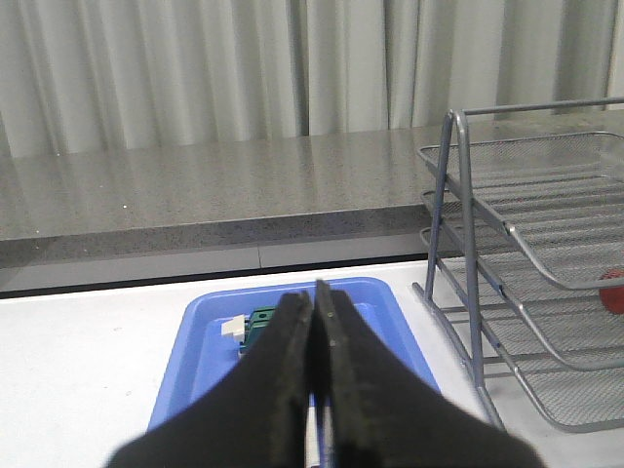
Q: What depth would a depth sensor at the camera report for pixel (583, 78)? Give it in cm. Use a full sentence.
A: Measured from the camera, pixel (583, 78) is 131.4 cm away.
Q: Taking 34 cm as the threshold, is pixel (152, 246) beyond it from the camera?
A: yes
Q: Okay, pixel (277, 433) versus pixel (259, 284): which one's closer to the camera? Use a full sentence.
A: Between pixel (277, 433) and pixel (259, 284), the one more in the foreground is pixel (277, 433).
